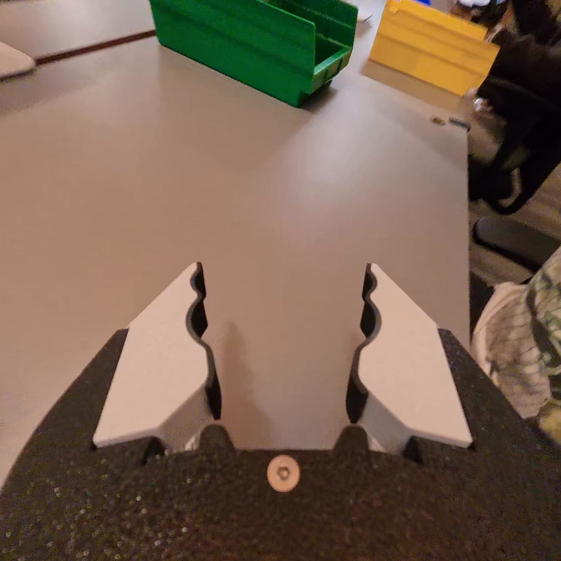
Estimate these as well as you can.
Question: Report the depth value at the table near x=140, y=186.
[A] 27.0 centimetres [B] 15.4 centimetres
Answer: [A] 27.0 centimetres

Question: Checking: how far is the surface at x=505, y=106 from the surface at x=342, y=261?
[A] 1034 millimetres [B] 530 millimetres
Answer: [A] 1034 millimetres

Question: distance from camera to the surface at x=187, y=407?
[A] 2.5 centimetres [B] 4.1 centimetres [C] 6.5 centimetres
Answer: [C] 6.5 centimetres

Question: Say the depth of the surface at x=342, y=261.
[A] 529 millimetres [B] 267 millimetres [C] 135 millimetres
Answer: [B] 267 millimetres

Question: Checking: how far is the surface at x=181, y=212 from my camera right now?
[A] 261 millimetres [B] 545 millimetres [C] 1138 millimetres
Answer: [A] 261 millimetres

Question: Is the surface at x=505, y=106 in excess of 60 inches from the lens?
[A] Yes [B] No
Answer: [B] No

